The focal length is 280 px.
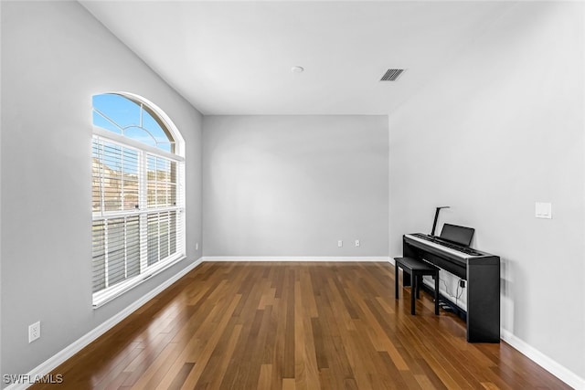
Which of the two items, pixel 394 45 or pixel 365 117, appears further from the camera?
pixel 365 117

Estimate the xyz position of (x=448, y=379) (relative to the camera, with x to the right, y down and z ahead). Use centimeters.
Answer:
(105, 124, 185)

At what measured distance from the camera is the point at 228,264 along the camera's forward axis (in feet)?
16.3

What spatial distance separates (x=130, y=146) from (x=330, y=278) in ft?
10.3

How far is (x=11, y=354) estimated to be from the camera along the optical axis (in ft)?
5.47

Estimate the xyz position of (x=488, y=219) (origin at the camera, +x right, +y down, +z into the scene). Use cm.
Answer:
(179, 23, 251)

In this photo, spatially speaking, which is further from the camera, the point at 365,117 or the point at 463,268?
the point at 365,117

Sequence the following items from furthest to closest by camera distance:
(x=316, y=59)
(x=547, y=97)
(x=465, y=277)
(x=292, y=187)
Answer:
(x=292, y=187) > (x=316, y=59) > (x=465, y=277) > (x=547, y=97)

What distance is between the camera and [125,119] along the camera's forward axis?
3010 millimetres

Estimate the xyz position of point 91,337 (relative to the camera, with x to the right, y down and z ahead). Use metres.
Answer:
(-1.70, 1.21, 2.33)

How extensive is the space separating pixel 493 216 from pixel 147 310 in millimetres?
3549

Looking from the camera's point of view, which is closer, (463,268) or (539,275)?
(539,275)

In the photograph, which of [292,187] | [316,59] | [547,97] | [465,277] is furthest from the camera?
[292,187]

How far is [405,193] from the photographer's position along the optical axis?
4.43 metres

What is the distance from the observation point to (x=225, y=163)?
5.18m

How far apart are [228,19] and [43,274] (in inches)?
94.3

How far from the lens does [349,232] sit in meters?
5.17

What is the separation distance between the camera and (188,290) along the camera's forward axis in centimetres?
359

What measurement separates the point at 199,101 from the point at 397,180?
3553mm

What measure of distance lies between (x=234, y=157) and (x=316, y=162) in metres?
1.55

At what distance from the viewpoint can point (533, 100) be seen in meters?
2.06

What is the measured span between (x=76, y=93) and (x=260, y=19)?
1.60 meters

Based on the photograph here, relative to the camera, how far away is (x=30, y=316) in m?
1.79
